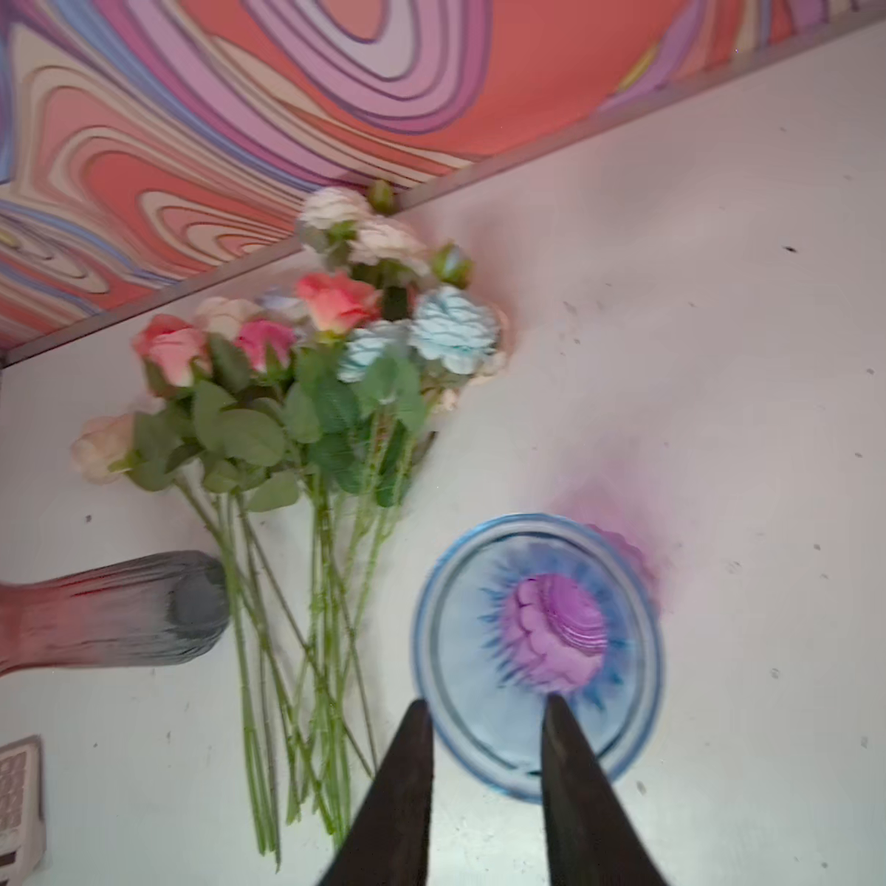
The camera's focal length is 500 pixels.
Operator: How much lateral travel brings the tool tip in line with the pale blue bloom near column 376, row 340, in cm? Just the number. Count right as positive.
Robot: -7.6
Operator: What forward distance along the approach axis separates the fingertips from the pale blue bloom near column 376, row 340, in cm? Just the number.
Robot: 32.2
